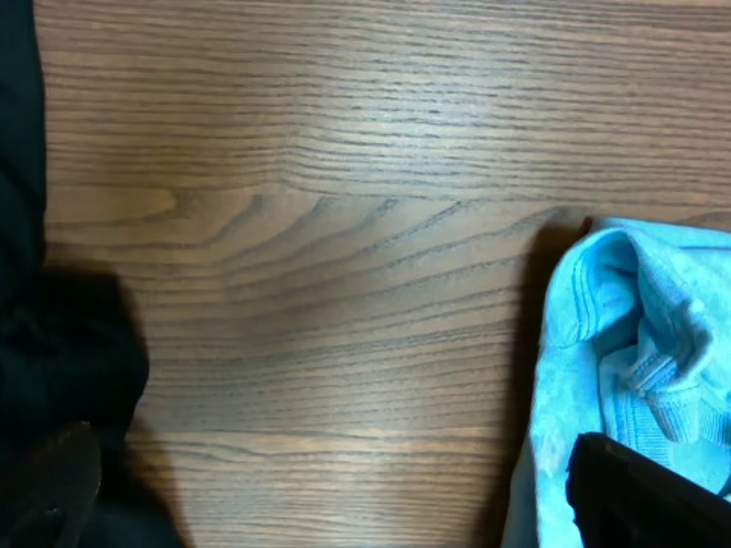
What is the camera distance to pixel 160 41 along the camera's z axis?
0.679 ft

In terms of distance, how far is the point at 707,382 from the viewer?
8.93 inches

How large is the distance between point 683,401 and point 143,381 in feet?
0.809

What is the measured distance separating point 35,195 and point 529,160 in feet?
0.739

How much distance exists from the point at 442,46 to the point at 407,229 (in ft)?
0.272

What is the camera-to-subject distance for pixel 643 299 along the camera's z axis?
0.228 m

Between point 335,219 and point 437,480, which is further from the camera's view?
point 437,480

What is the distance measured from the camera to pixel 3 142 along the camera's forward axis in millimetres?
198

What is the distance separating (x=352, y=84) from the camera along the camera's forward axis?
22.1 cm

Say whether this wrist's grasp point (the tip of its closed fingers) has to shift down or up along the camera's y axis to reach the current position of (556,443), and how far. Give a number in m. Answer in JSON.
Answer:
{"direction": "down", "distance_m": 0.046}

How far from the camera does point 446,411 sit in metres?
0.263

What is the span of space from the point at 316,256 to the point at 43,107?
0.135 metres

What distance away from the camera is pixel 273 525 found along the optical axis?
0.874 ft

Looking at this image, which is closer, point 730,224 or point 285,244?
point 285,244

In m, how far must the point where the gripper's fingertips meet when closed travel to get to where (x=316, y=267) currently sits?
0.148

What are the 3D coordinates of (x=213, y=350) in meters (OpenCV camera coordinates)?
(-0.075, 0.038, 0.240)

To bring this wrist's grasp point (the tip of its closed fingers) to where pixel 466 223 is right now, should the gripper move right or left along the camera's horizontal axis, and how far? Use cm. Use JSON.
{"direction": "right", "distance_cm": 5.5}

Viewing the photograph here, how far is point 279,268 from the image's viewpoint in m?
0.235

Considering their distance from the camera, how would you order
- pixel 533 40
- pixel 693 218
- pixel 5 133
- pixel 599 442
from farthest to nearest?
pixel 693 218
pixel 533 40
pixel 5 133
pixel 599 442

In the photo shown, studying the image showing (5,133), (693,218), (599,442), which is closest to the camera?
(599,442)

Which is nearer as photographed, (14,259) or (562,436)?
(14,259)

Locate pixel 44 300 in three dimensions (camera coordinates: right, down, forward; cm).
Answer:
(-13.8, 1.1, 20.3)

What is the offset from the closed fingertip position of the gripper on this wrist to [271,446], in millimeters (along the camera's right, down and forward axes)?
(-43, 56, 161)

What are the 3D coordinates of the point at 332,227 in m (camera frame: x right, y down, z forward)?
(-0.016, -0.022, 0.234)

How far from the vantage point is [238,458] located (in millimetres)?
255

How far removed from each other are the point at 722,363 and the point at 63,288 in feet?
0.964

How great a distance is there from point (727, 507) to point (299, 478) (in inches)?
8.87
